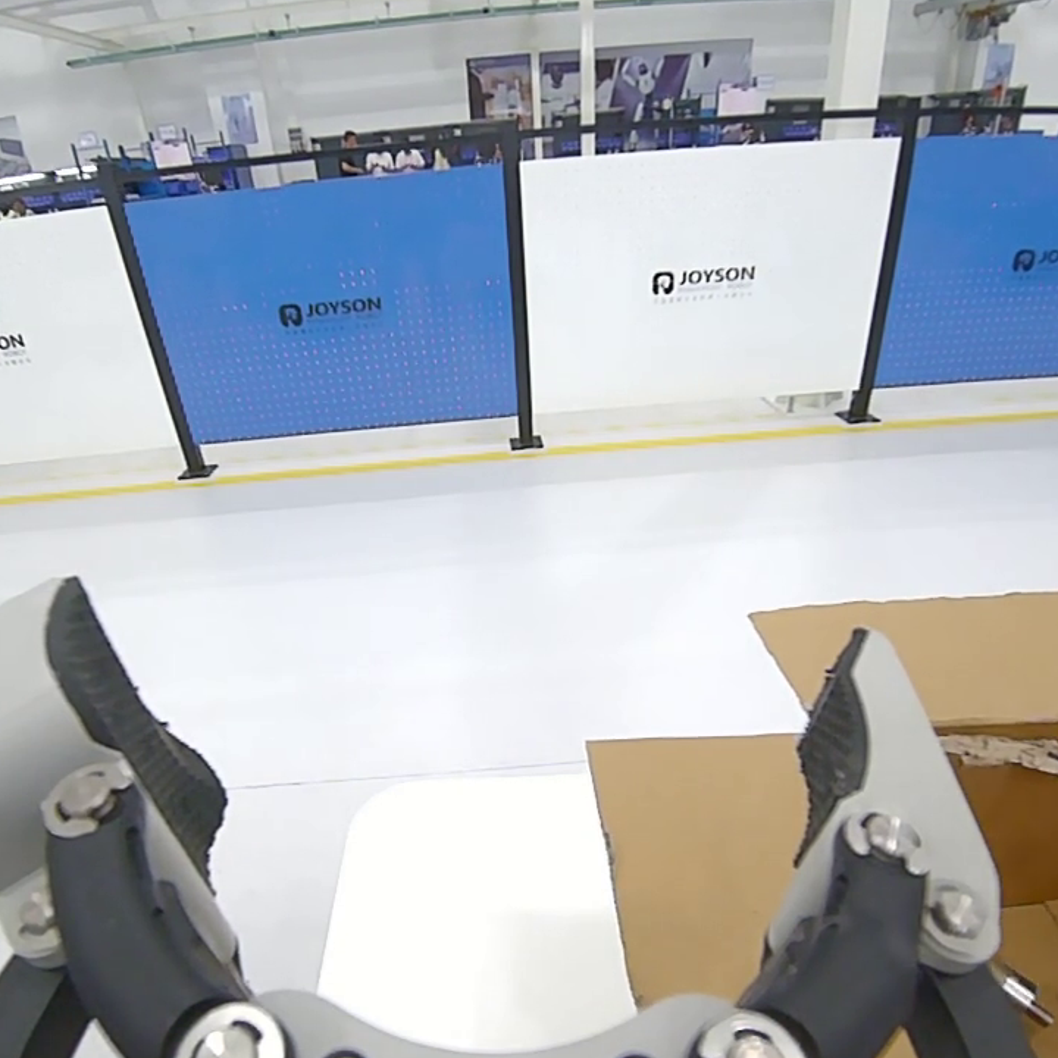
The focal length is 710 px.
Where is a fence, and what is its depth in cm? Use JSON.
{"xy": [716, 293], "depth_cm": 271.5}
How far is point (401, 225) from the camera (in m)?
2.562
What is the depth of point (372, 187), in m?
2.497
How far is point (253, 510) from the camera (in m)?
2.584
